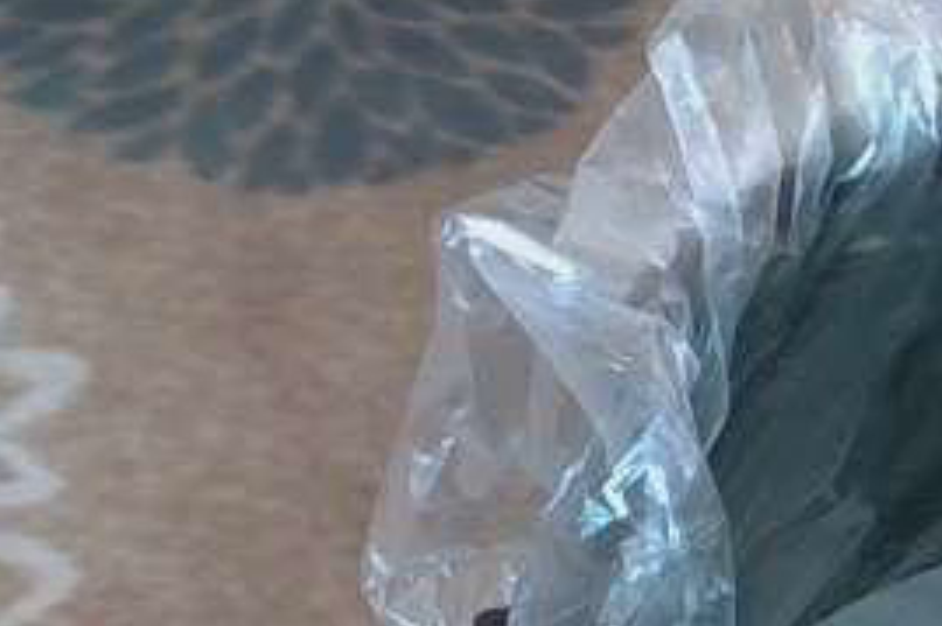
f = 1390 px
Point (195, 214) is 0 mm above the floor.
